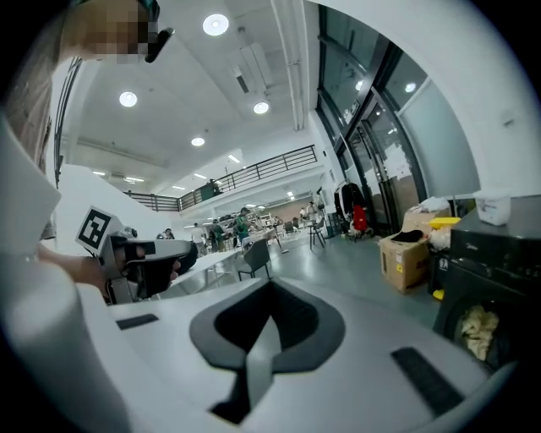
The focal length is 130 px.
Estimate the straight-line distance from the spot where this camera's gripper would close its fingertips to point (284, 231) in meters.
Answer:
4.891

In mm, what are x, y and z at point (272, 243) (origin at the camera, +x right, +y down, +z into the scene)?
(98, 1123, 4658)

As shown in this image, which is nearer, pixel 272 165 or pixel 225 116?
pixel 225 116

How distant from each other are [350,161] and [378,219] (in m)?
1.695

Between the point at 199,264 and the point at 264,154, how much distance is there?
16.509 feet

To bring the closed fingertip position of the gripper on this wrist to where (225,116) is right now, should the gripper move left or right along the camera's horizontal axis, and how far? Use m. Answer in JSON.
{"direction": "left", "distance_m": 1.581}

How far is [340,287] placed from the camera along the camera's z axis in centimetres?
135.5

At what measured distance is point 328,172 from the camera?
13.543 ft

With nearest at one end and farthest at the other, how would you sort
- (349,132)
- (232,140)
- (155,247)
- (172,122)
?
1. (155,247)
2. (349,132)
3. (172,122)
4. (232,140)

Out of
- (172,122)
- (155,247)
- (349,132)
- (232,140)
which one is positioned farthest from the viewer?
(232,140)

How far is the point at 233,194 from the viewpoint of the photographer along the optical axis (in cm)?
527.5

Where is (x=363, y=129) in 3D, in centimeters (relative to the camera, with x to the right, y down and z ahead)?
(180.9, -162.0, 185.8)

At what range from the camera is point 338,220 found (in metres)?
3.508

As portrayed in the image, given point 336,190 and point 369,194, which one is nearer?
point 369,194

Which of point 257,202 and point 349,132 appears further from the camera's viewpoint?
point 257,202

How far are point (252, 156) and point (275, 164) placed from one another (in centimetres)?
111.4

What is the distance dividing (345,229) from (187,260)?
352.1cm

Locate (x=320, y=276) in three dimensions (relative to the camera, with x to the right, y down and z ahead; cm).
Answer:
(79.2, 97.1, 179.3)

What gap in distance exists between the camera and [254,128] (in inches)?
184.27

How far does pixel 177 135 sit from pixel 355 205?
20.492ft

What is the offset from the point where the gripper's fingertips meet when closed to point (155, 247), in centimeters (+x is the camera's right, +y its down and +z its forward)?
(-16.4, -0.3, 4.4)

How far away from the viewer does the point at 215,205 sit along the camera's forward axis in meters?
5.355

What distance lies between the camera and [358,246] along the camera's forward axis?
2.338 m

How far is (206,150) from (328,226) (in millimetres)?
5895

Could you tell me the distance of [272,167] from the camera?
16.631 ft

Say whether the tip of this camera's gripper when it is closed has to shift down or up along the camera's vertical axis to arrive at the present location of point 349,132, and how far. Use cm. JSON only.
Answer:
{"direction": "up", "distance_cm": 192.5}

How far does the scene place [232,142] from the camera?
5101 mm
